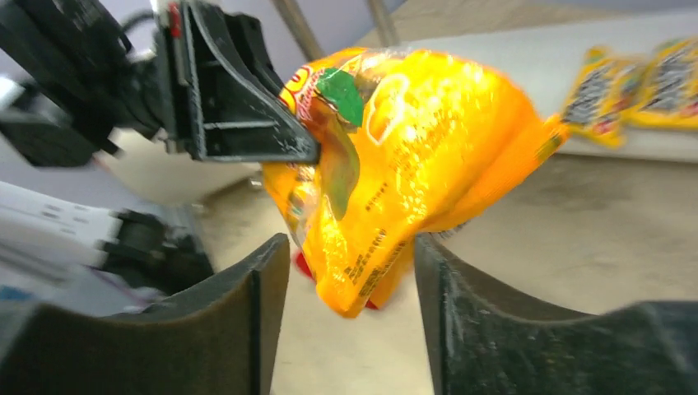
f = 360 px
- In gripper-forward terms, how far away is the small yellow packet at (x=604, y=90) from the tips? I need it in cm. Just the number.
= 22.2
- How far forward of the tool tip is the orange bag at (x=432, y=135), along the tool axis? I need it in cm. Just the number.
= 4.0
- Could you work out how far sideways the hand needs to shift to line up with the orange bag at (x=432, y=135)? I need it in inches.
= right: 1.4
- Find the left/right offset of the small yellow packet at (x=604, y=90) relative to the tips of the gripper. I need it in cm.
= right: 24.6
